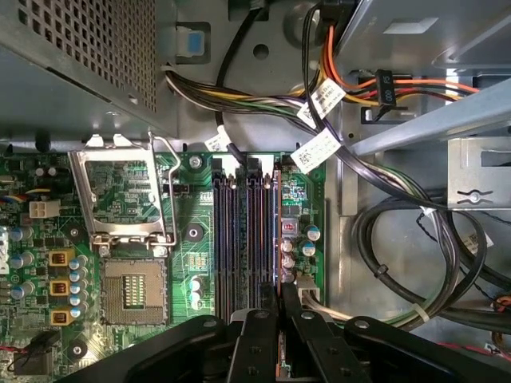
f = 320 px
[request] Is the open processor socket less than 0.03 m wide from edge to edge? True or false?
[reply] False
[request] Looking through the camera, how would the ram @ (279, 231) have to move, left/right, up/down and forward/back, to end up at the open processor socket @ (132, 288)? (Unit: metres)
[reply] 0.091 left, then 0.037 down, then 0.010 forward
